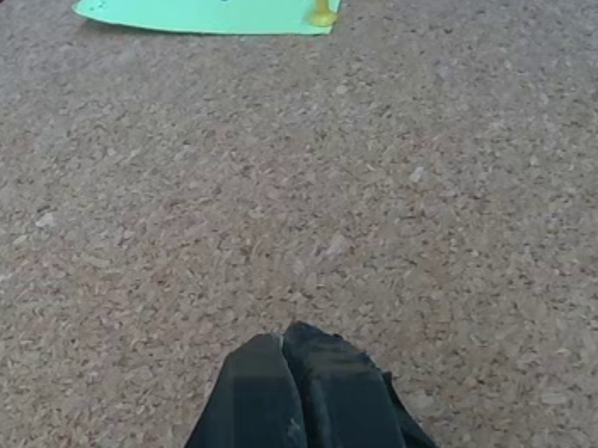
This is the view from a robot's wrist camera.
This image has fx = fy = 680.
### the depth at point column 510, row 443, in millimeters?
95

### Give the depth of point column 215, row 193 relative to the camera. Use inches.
5.5

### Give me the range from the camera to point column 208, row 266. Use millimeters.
124

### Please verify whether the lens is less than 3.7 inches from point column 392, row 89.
no

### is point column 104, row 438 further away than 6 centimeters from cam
yes

